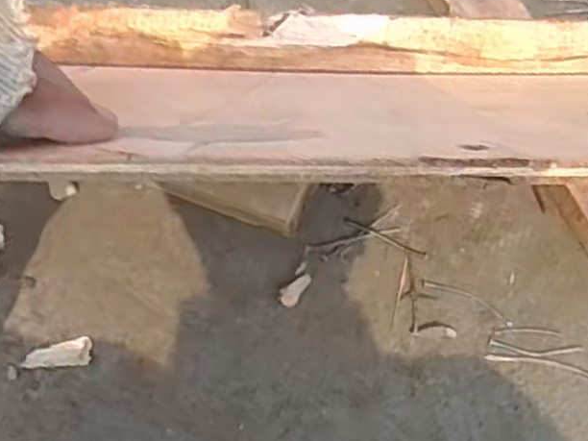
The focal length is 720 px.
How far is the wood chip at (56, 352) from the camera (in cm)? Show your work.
Edge pixels: (20, 367), (92, 347)
True size ≈ 5.7 cm
Apparent size = √((92 - 20)² + (367 - 347)²) = 75 px
Depth = focal length × true size / apparent size = 720 × 5.7 / 75 = 54.7 cm
